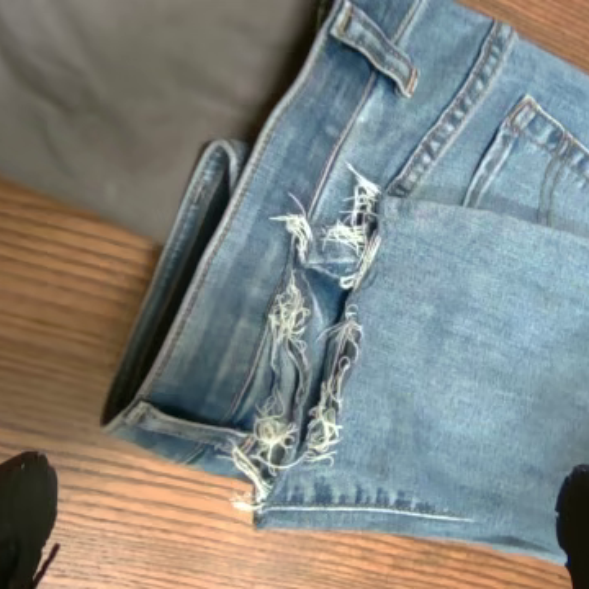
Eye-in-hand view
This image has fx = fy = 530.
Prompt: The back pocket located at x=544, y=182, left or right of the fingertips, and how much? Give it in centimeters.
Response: right 11.9 cm

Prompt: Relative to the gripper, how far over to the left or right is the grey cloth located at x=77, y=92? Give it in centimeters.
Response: left 9.6 cm

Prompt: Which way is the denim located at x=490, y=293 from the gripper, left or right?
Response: right

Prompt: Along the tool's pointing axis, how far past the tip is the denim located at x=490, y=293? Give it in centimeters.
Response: roughly 16.9 cm

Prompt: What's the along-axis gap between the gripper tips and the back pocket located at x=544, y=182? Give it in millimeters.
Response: roughly 198 mm

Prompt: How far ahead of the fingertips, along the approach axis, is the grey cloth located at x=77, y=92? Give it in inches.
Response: roughly 6.4 in

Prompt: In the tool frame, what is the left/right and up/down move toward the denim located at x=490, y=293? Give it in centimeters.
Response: right 8.9 cm, down 4.4 cm

